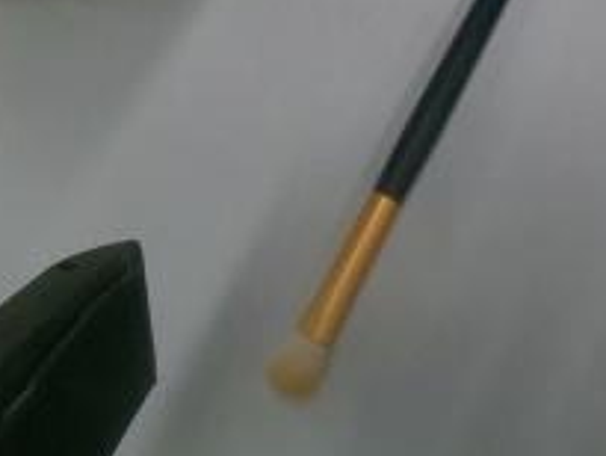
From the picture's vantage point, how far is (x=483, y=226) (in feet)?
0.488

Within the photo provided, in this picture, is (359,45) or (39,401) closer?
(39,401)

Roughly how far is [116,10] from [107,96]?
0.066ft

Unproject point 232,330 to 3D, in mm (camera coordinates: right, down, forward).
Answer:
(-16, 23, 149)

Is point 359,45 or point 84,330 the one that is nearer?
point 84,330

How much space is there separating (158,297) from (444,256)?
67 millimetres

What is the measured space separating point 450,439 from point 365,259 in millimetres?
47

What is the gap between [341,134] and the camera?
150 millimetres

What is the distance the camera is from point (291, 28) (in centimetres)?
15.2

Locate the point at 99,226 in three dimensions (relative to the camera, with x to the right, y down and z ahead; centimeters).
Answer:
(-4.6, 0.0, 15.0)

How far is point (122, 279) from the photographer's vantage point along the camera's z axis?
0.088 m

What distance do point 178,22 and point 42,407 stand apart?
106mm

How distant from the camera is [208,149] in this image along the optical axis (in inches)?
5.93

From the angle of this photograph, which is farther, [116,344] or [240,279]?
[240,279]

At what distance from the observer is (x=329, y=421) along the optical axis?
5.80 inches

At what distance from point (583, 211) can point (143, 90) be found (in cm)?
10.8

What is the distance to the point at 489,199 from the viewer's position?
14.9 centimetres

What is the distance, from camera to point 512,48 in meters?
0.151

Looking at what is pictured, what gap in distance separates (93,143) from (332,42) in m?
0.060

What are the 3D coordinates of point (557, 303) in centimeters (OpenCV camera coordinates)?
(6.1, 1.8, 14.8)

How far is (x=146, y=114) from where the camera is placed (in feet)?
0.496
